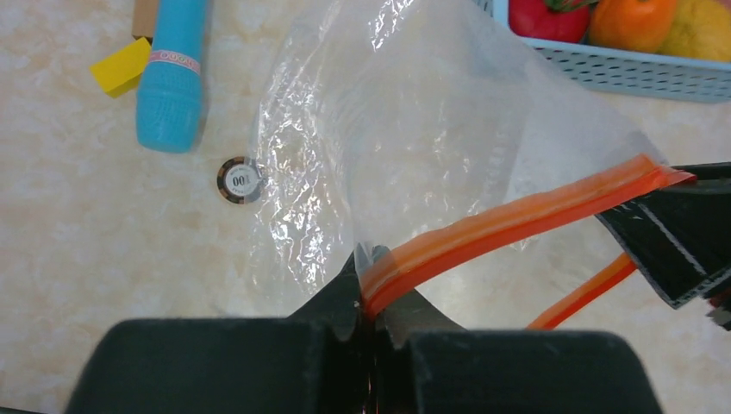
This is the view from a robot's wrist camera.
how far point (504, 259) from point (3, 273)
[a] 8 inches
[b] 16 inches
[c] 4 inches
[b] 16 inches
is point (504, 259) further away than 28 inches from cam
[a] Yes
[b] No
[b] No
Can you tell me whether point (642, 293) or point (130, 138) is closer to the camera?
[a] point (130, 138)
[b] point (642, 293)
[a] point (130, 138)
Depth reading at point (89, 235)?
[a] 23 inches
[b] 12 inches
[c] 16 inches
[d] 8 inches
[b] 12 inches
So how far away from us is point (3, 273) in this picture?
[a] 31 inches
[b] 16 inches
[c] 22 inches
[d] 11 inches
[d] 11 inches
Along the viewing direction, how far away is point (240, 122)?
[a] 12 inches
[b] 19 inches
[a] 12 inches
